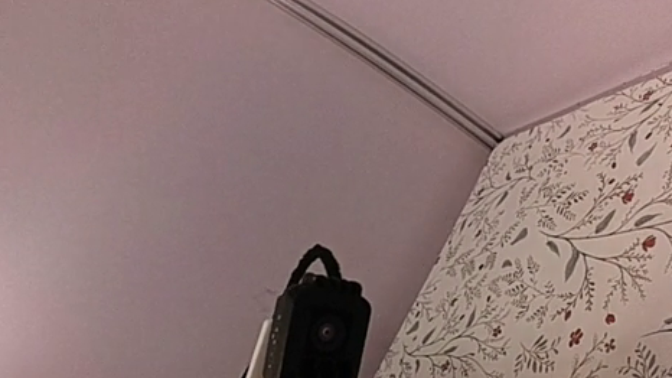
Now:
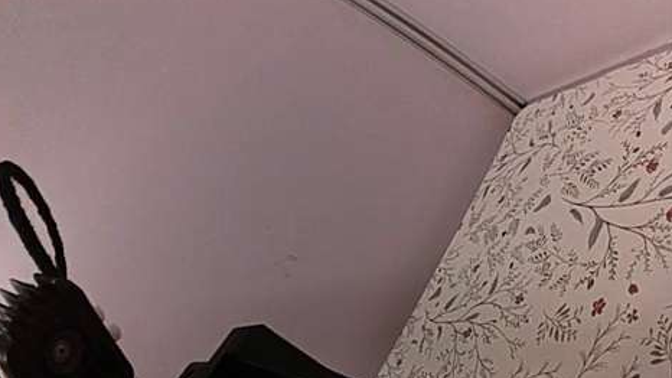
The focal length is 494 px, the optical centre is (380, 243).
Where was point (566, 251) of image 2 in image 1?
[542, 283]
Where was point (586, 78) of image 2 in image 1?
[562, 111]
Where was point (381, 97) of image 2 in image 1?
[359, 131]
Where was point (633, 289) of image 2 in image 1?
[610, 319]
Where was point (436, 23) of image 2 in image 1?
[414, 58]
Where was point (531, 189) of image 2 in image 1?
[508, 222]
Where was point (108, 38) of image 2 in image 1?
[90, 67]
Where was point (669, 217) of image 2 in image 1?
[645, 246]
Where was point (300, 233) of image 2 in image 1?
[278, 266]
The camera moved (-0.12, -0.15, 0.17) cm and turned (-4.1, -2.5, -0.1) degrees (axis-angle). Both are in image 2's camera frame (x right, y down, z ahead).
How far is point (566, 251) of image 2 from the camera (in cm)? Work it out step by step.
Match in image 1: (542, 283)
Lens distortion: too large to triangulate
Depth by eye: about 49.1 cm
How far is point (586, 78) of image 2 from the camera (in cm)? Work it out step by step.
Match in image 1: (562, 111)
Lens distortion: too large to triangulate
Depth by eye: about 64.7 cm
